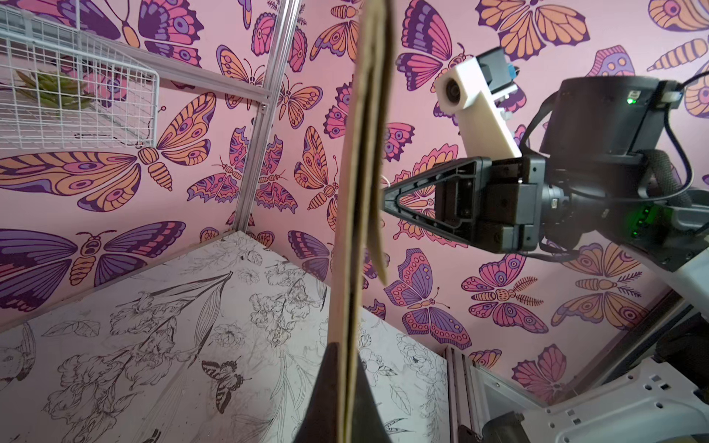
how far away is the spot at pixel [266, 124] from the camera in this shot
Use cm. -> 72.3 cm.
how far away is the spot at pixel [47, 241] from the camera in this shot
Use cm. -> 39.9 cm.
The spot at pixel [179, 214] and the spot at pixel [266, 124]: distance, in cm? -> 32.3 cm.
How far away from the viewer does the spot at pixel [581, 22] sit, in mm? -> 469 mm.
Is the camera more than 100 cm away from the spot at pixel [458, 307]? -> No.
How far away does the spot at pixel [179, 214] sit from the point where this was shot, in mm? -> 615 mm.
